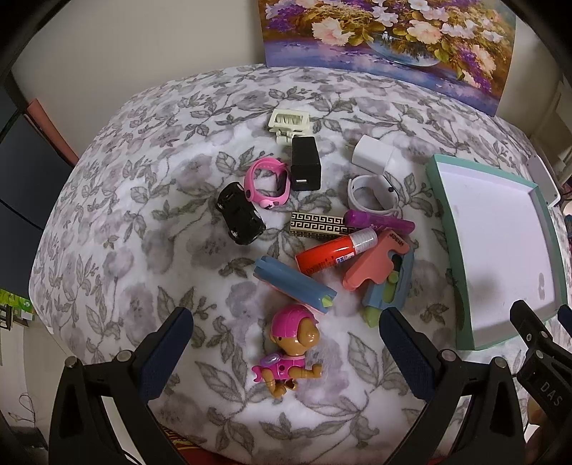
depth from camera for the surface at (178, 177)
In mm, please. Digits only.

269

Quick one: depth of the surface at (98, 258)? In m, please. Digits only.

0.238

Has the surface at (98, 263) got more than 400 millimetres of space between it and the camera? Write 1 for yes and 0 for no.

0

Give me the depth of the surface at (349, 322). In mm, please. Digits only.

183

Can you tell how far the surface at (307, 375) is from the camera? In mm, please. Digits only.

149

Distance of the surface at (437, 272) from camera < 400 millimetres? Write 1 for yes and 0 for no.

1

